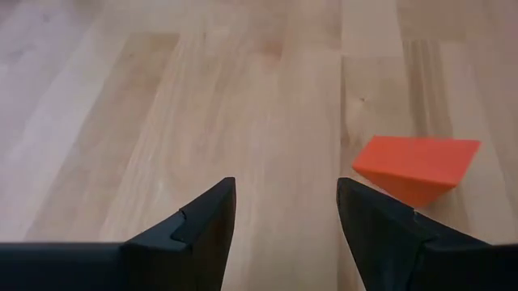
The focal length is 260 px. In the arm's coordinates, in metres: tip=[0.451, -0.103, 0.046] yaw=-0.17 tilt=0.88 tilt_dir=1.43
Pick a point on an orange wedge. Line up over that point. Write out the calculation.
Orange wedge: pixel (414, 165)
Where the gripper would land: (282, 223)
Gap right in the picture ≈ 0.068 m
Gap up in the picture ≈ 0.020 m
Picture right, in the arm's axes = (cos(yaw), sin(yaw)) = (cos(-0.17), sin(-0.17)) = (0.986, -0.169)
Picture up, in the arm's axes = (-sin(yaw), cos(yaw)) = (0.169, 0.986)
Move = gap right · picture right + gap up · picture up = 0.068 · (0.986, -0.169) + 0.020 · (0.169, 0.986) = (0.070, 0.008) m
New position = tip + move = (0.451, -0.103) + (0.070, 0.008) = (0.521, -0.095) m
Length of the move = √(0.070² + 0.008²) = 0.070 m
Already lined up (within 0.02 m)? 0.070 ≥ 0.02, so no
